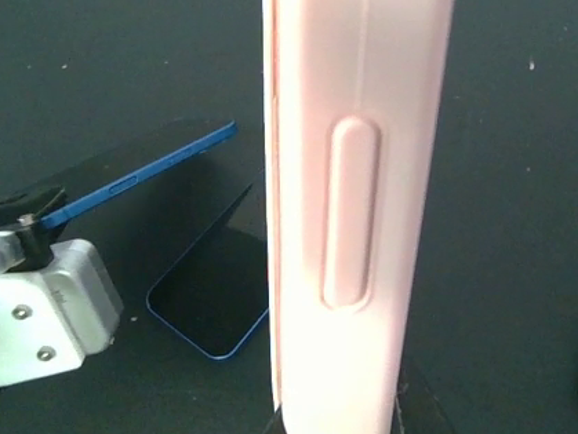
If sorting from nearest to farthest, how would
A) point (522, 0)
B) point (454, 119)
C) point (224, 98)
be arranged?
1. point (454, 119)
2. point (224, 98)
3. point (522, 0)

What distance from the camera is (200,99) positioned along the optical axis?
17.44 inches

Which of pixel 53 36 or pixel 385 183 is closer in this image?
pixel 385 183

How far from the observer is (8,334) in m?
0.21

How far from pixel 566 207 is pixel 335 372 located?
35.9 centimetres

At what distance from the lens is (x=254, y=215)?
1.222 feet

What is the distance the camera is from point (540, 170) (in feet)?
1.24

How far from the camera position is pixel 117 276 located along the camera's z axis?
0.36 metres

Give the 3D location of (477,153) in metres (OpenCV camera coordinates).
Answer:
(0.141, -0.047, 0.390)

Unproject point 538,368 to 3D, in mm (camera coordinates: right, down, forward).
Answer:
(146, 89, 306)

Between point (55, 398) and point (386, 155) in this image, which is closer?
point (386, 155)

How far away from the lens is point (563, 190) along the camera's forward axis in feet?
1.20

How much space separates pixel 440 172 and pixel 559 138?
0.10 meters

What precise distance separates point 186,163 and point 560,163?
27.6cm

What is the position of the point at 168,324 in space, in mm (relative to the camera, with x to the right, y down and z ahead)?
(-72, 65, 338)

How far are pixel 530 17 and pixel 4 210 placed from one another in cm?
44.1

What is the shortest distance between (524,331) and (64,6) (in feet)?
1.61

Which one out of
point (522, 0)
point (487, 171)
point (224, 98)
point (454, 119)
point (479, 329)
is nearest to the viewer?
point (479, 329)

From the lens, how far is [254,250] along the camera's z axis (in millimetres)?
359

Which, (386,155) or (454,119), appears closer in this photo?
(386,155)

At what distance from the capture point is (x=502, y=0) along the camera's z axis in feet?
1.57

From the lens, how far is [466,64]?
438 millimetres

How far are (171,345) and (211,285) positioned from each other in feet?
0.14
